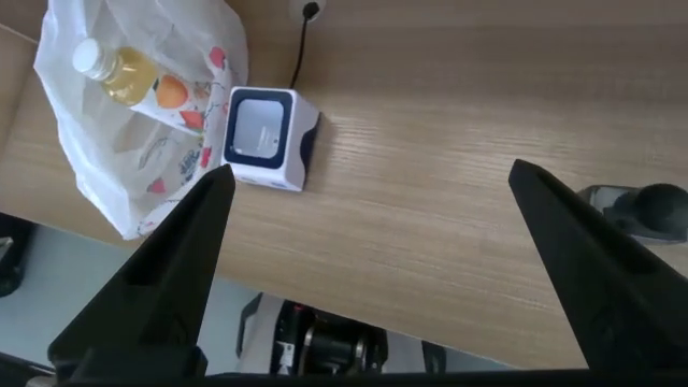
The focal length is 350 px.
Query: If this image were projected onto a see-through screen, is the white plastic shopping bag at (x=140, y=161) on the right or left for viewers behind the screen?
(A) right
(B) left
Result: A
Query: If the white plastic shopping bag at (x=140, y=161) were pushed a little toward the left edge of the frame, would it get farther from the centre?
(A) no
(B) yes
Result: B
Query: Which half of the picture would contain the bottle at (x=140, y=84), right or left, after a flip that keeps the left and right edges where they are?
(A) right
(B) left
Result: B
